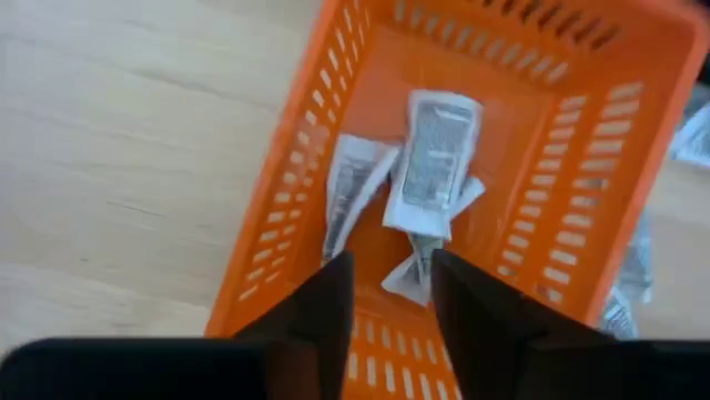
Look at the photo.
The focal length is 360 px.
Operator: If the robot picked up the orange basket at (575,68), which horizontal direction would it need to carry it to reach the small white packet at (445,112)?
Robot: left
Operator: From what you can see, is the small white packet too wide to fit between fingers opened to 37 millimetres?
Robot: no
